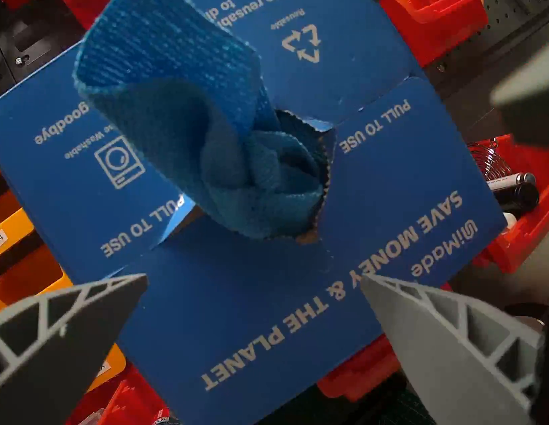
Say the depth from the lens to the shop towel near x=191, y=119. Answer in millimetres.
Looks like 88 millimetres.
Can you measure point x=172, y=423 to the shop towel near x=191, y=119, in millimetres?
I'd say 232 millimetres.
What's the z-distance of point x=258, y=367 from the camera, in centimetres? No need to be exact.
It's 14 centimetres away.
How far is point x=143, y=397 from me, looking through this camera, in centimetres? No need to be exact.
It's about 27 centimetres away.
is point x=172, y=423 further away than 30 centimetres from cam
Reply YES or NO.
NO
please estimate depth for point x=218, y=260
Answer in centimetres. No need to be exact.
Somewhere near 13 centimetres.
